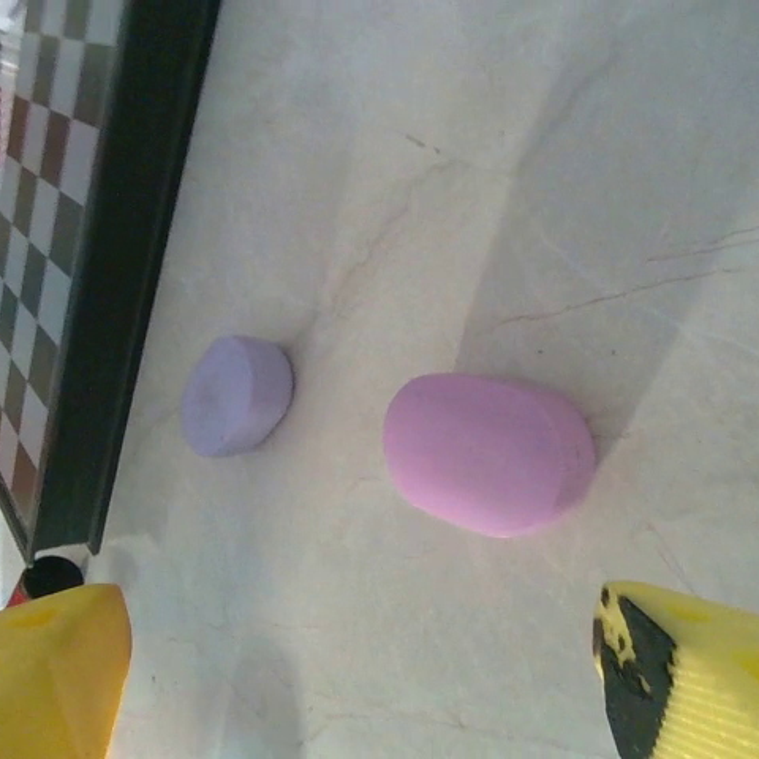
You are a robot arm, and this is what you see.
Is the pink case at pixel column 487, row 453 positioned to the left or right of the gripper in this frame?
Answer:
right
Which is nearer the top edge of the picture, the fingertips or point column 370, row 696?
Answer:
The fingertips.
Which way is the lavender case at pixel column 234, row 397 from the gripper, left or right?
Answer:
left
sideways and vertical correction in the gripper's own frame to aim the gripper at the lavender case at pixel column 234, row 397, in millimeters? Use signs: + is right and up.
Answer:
-48, -42
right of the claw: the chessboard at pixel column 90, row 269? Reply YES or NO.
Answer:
NO.
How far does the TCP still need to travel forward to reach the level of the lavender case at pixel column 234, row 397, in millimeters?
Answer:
150
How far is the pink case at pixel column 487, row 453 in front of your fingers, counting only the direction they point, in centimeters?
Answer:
6.8
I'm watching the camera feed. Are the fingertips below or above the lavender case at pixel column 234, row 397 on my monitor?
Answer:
Below.
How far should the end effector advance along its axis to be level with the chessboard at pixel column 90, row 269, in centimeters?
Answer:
25.0
